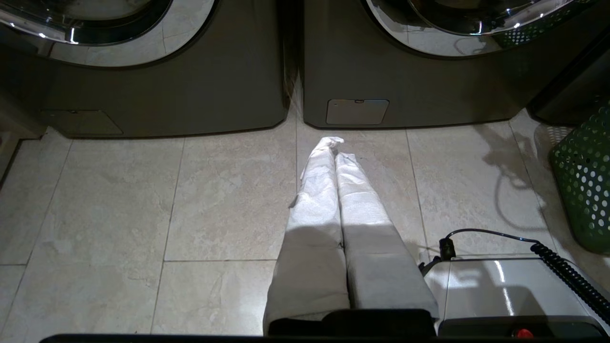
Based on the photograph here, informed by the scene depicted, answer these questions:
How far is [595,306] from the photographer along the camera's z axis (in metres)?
0.496

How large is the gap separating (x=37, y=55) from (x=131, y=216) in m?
0.447

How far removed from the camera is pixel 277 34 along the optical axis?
0.707 m

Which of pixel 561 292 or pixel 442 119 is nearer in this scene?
pixel 561 292

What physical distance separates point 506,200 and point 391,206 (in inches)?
13.31

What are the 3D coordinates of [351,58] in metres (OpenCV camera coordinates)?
(0.114, -0.267, 0.713)

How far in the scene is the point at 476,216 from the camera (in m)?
0.855

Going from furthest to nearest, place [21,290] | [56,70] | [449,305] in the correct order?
1. [21,290]
2. [56,70]
3. [449,305]

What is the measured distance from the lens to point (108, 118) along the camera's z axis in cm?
88.1

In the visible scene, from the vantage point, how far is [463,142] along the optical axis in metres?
0.962

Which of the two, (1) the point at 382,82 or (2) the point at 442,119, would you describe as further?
(2) the point at 442,119

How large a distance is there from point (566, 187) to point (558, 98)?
26.5 cm

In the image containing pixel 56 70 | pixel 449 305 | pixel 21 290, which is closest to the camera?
pixel 449 305

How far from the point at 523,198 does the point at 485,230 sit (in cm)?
16.3

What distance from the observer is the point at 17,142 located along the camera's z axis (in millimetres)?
997

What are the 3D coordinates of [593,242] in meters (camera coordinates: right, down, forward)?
(0.733, 0.173, 0.762)

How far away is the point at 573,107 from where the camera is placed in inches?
35.64

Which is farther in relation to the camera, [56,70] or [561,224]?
[561,224]

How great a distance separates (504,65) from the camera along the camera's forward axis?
0.747m

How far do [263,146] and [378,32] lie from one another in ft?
1.588

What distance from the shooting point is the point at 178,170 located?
3.119 ft

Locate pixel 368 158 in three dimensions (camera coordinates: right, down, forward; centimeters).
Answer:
(20.0, -4.8, 94.5)

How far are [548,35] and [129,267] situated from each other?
1158mm
